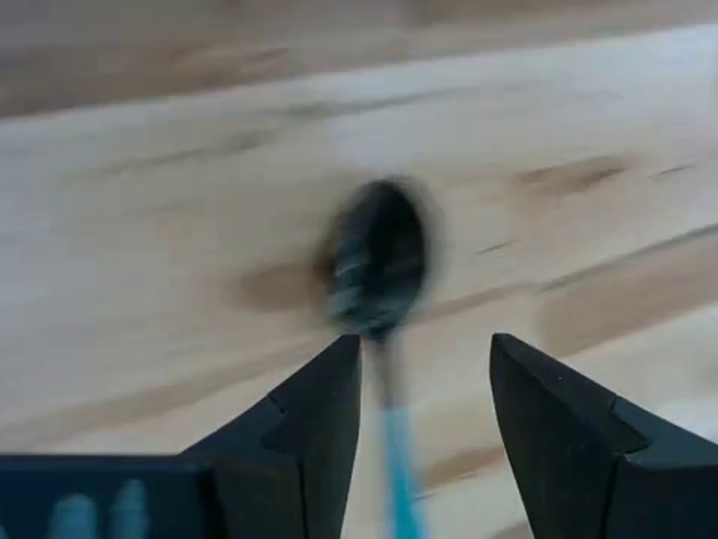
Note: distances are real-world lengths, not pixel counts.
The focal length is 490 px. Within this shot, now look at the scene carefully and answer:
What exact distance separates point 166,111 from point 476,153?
106 millimetres

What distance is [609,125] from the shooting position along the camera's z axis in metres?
0.193

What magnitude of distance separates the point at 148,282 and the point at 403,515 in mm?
150

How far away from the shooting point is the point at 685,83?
0.651 feet

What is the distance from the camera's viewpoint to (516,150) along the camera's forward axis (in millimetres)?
184

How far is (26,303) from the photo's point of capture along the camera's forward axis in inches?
5.95

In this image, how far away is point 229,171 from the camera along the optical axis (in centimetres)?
15.7

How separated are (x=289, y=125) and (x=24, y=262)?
89 mm

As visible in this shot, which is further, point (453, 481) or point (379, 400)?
point (453, 481)

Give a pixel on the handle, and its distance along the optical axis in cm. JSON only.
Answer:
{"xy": [392, 434], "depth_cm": 20.3}

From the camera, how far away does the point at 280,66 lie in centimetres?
15.3

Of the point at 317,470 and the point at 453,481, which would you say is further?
the point at 453,481

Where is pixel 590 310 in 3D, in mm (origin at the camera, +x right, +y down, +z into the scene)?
(107, 19, 217)

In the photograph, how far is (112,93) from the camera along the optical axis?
14.2cm

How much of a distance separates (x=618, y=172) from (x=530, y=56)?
0.216 feet

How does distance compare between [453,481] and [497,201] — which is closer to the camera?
[497,201]

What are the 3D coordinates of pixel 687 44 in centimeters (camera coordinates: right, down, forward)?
(13.7, -9.4, 19.3)

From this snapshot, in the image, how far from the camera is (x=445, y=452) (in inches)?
8.45
